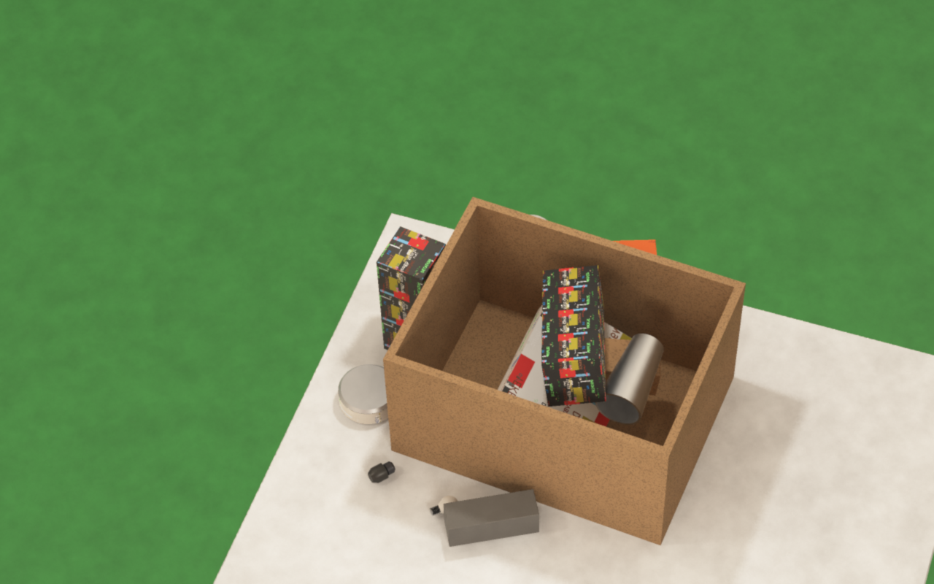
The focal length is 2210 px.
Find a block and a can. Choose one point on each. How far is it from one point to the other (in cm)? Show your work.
Block: pixel (491, 517), depth ≈ 296.0 cm
Can: pixel (364, 394), depth ≈ 310.0 cm
Difference across the image ≈ 23.8 cm
Depth difference = 310.0 - 296.0 = 14.0 cm
Straight-line distance = √(difference across the image² + depth difference²) = √(23.8² + 14.0²) = 27.6 cm
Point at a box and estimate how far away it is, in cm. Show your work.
Location: (573, 336)
Edges: (542, 336), (603, 335)
Span in pixels = √((603 - 542)² + (336 - 335)²) = 61 px
True span ≈ 8.1 cm
Distance from the camera = focal length · true span / span in pixels = 2210 · 8.1 / 61 = 293.5 cm
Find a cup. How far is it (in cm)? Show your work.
Location: (632, 380)
Edges: (613, 421), (654, 338)
Span in pixels = √((654 - 613)² + (421 - 338)²) = 93 px
True span ≈ 12.5 cm
Distance from the camera = focal length · true span / span in pixels = 2210 · 12.5 / 93 = 297.0 cm
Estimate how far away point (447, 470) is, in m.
3.062
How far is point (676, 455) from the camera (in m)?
2.867
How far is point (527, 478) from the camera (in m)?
2.991
